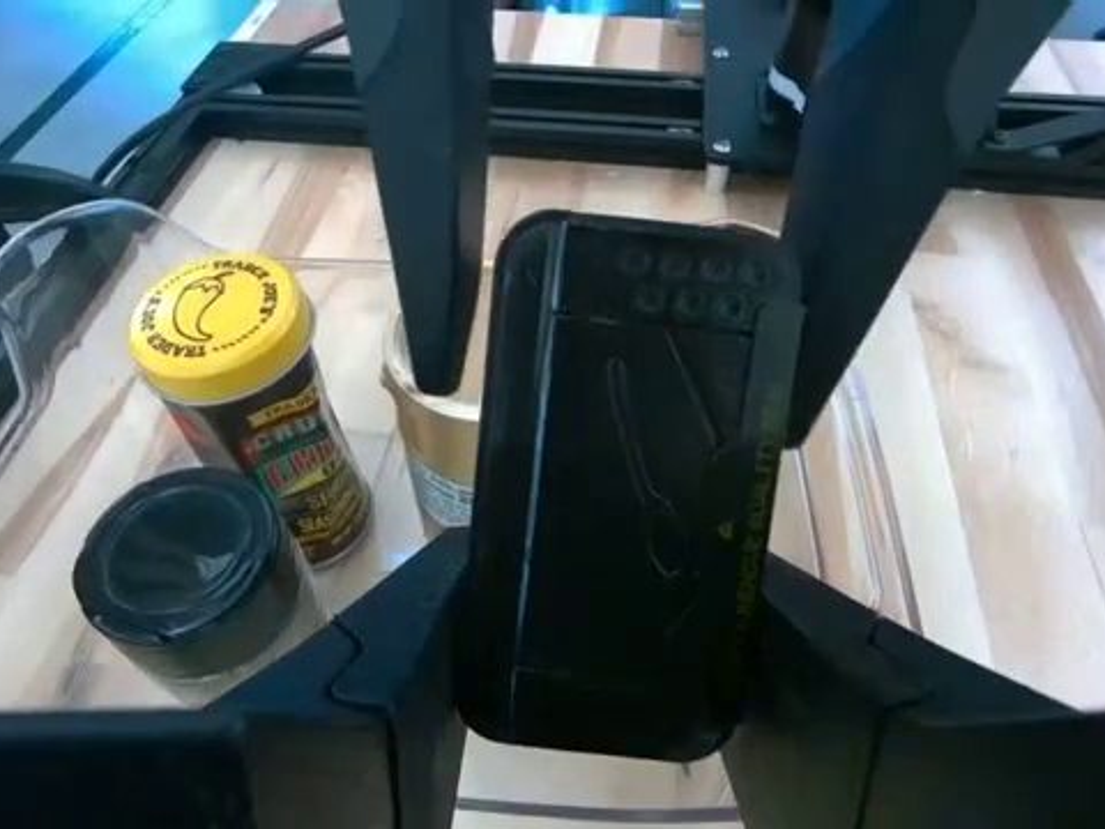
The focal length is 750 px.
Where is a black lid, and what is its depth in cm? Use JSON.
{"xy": [180, 553], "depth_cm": 16.2}
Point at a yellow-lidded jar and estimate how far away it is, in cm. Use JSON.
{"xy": [222, 318], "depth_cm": 20.1}
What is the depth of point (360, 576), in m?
0.274
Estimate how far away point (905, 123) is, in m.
0.079
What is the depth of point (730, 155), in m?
0.396
